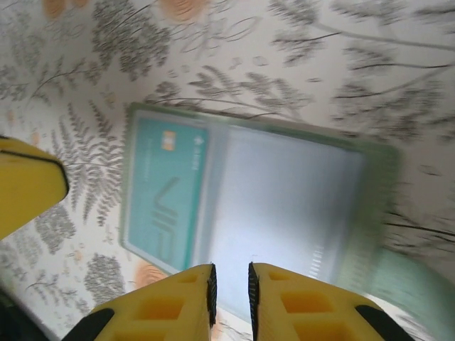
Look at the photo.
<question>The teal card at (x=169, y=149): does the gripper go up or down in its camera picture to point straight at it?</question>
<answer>up</answer>
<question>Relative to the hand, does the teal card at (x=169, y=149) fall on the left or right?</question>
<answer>left</answer>
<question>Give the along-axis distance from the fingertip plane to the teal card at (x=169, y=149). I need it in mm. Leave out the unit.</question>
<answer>86</answer>
